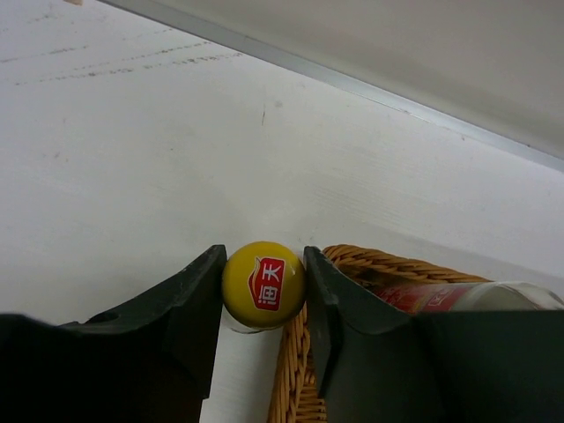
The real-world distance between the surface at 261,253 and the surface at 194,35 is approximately 0.33 metres.
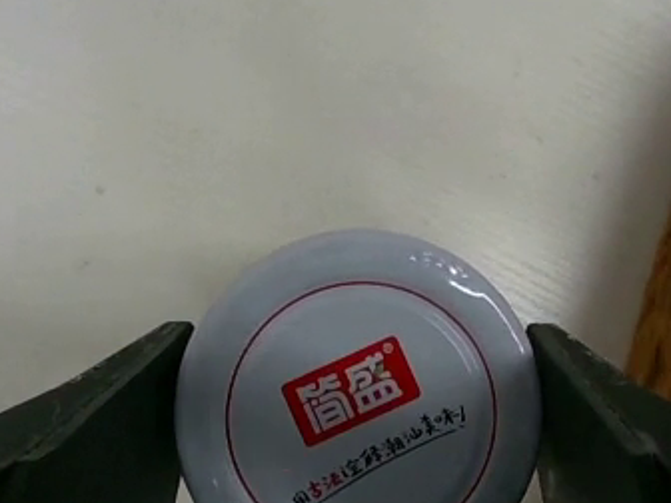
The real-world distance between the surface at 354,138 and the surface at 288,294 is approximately 0.14 metres.
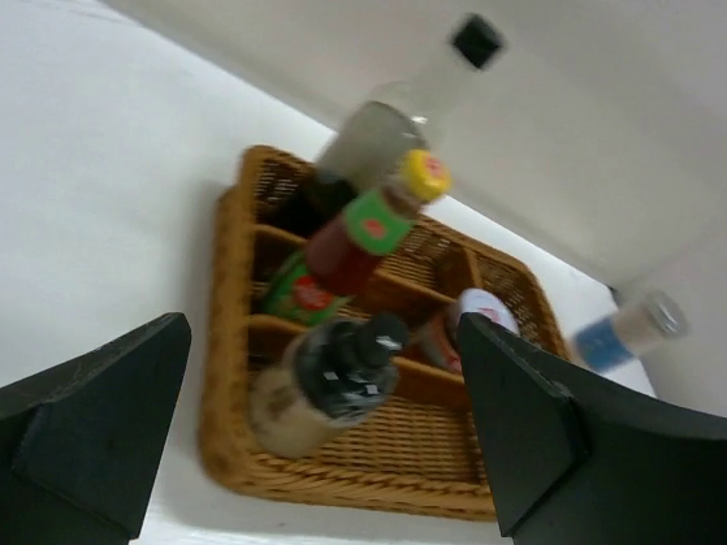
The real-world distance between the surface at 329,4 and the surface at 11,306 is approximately 0.46 metres.
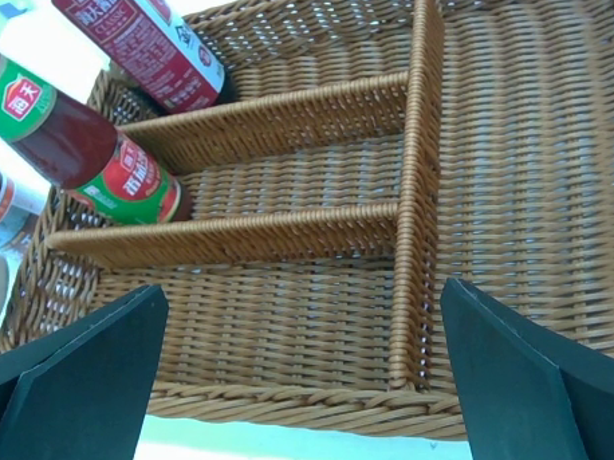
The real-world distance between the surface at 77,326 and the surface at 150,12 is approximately 0.28 metres.
